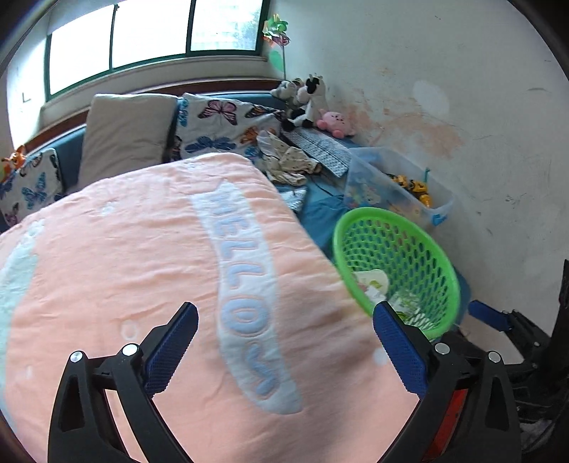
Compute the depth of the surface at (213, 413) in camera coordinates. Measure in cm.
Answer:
About 15.7 cm
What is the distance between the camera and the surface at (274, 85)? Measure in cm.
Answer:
About 134.2 cm
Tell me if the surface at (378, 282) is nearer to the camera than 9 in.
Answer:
No
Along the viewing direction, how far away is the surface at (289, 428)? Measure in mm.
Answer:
About 156 mm
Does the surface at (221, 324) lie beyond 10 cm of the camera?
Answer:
Yes
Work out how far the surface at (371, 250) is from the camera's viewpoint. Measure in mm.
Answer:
About 469 mm
